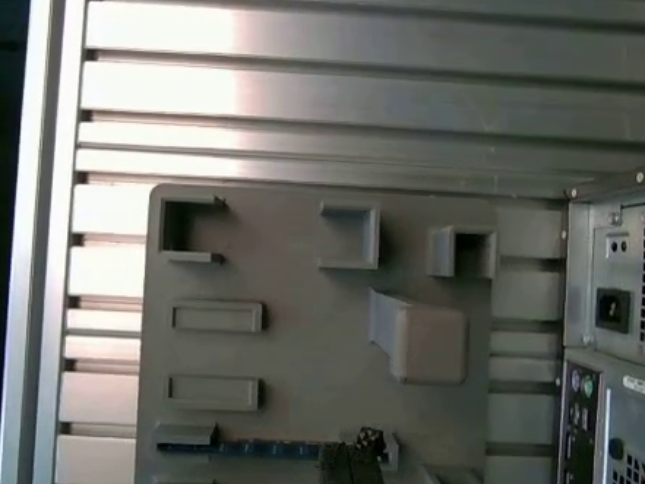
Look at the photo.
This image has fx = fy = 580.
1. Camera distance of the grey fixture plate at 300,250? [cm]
36.3 cm
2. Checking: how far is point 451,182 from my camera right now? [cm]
37.5 cm
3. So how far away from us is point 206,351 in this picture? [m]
0.357 m
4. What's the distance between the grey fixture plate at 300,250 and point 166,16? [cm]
17.5 cm
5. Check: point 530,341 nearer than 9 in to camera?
No
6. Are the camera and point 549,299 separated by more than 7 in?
Yes
